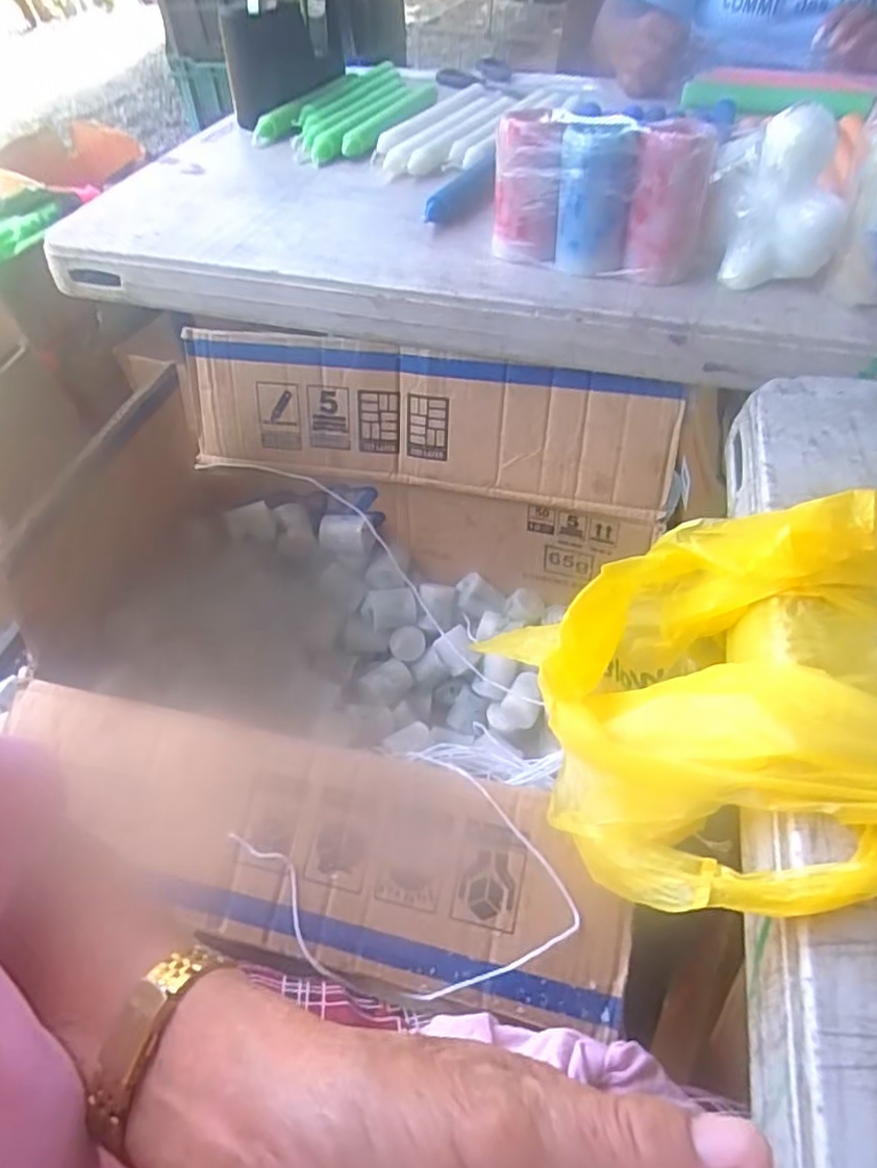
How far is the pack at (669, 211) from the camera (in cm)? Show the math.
Edges: (683, 118), (657, 285)
True size ≈ 11.9 cm
Apparent size = sqrt((683 - 657)^2 + (285 - 118)^2) = 169 px
Focal length ≈ 670 px
Depth = focal length * true size / apparent size = 670 * 11.9 / 169 = 47.2 cm
